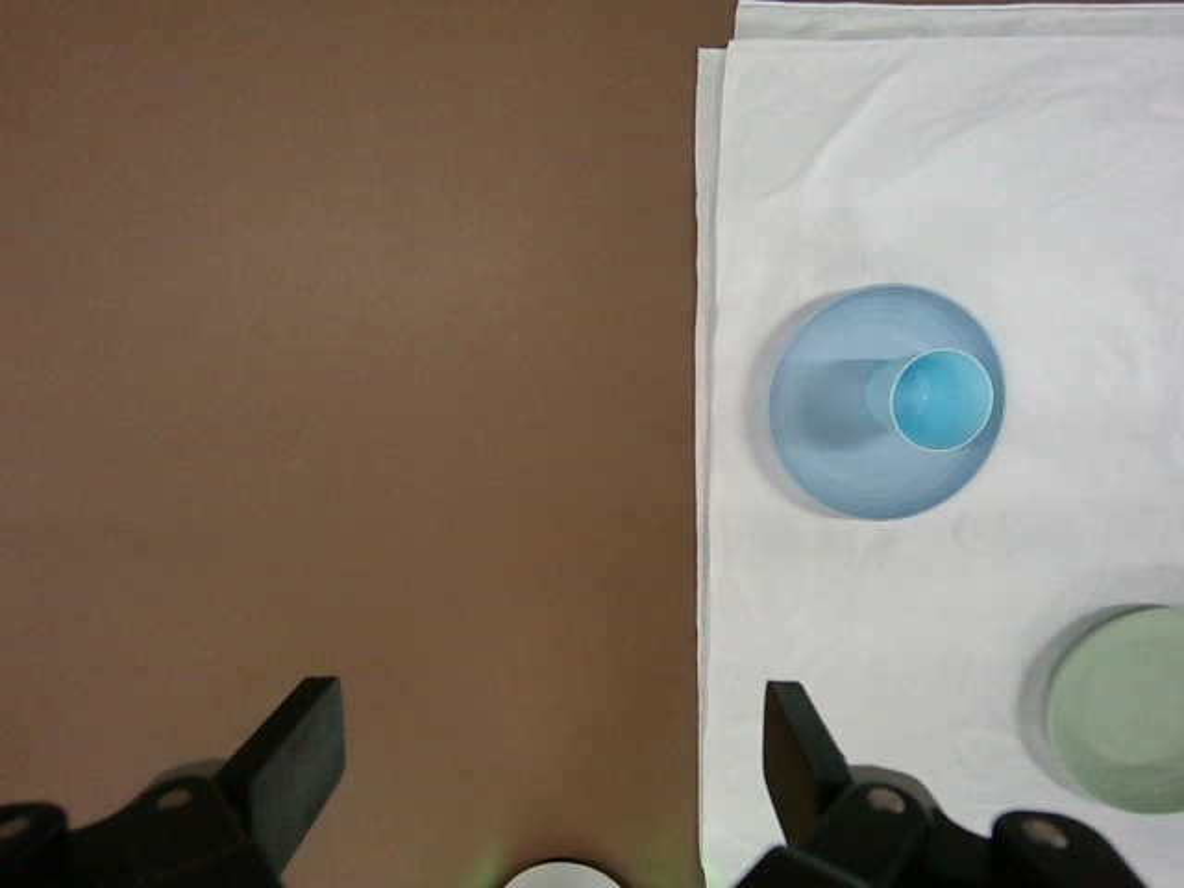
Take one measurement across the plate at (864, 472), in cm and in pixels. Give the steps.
True size: about 19.8 cm
Edge pixels: (887, 285), (887, 518)
Apparent size = 518 - 285 = 233 px
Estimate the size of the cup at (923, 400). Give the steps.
True size: about 10.2 cm
Edge pixels: (864, 400), (992, 400)
Apparent size = 992 - 864 = 128 px
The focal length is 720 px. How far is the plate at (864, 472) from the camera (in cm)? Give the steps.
Distance = focal length * true size / apparent size = 720 * 19.8 / 233 = 61.2 cm
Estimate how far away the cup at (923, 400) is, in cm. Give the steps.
Distance = focal length * true size / apparent size = 720 * 10.2 / 128 = 57.4 cm
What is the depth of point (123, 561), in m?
0.657
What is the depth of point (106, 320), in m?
0.624
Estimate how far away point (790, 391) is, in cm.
61.0
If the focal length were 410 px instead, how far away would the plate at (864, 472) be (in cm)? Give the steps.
Distance = focal length * true size / apparent size = 410 * 19.8 / 233 = 34.8 cm
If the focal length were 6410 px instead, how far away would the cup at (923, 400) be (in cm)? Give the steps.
Distance = focal length * true size / apparent size = 6410 * 10.2 / 128 = 510.8 cm
